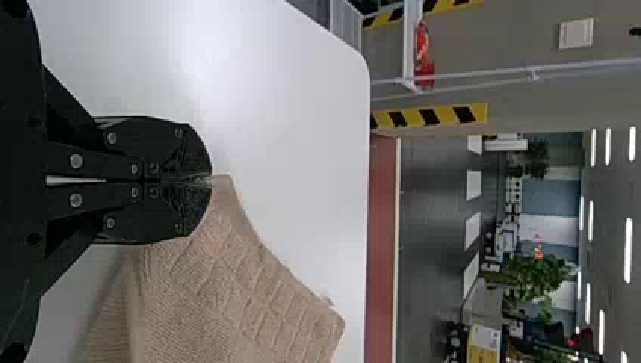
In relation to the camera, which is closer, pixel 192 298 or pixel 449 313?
pixel 192 298

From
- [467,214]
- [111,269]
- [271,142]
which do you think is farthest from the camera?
[467,214]

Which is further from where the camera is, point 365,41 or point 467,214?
point 467,214

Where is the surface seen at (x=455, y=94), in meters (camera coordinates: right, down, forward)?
(0.736, -0.467, 1.776)

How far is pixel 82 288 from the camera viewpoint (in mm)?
176

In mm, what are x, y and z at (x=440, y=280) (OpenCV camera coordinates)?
(1654, 1385, 4497)

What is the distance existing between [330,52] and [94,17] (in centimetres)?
25.2

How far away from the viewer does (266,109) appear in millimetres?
299

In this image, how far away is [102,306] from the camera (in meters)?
0.18

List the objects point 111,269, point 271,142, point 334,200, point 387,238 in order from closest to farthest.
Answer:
point 111,269
point 271,142
point 334,200
point 387,238

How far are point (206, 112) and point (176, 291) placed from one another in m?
0.13

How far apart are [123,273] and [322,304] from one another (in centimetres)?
22.4

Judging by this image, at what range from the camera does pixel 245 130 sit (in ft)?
0.91

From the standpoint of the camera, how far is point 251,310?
0.927ft

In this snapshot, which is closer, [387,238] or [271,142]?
[271,142]

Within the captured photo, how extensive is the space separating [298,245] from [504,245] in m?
9.55

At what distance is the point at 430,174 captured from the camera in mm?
3874

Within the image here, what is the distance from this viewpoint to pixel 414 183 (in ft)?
11.14

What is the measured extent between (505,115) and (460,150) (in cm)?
401.3

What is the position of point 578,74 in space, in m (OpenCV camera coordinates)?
(1.171, -0.479, 1.472)

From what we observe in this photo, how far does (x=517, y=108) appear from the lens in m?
1.64

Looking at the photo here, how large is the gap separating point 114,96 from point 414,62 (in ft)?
5.57

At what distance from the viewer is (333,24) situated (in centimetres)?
179.4
